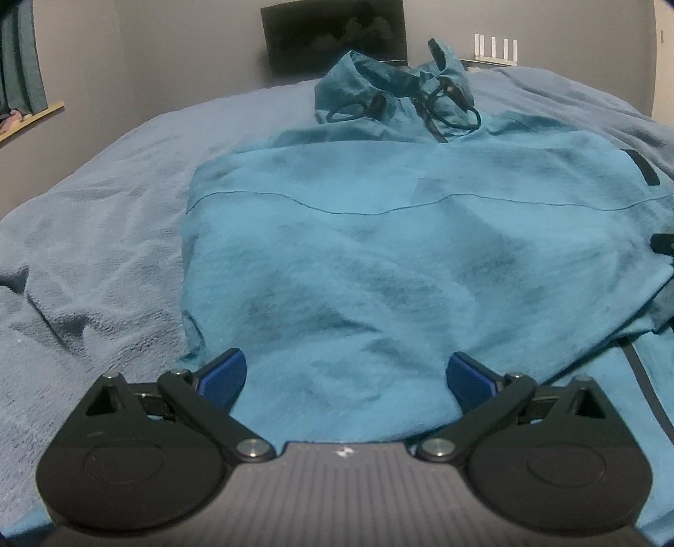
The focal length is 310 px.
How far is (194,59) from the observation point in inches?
60.08

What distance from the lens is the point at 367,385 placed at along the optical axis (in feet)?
0.487

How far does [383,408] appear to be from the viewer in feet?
0.456

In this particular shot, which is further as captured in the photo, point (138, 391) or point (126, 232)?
point (126, 232)

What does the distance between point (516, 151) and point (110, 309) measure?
482 mm

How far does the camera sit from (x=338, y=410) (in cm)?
13.8

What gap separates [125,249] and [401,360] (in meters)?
0.270

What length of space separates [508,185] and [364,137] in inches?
6.96

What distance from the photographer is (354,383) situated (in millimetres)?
149

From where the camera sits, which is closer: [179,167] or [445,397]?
[445,397]

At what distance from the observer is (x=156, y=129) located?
657mm

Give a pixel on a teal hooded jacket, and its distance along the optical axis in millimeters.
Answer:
(379,253), 226 millimeters

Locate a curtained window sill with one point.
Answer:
[32, 114]

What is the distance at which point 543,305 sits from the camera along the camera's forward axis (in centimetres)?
17.7

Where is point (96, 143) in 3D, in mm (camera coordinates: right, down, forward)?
(-1596, -913, 1416)

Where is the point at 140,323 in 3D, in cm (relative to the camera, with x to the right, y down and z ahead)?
(-14.8, 3.0, 19.5)

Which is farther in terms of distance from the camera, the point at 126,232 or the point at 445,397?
the point at 126,232

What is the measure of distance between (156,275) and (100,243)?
4.33 inches

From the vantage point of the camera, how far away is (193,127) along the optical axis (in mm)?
566
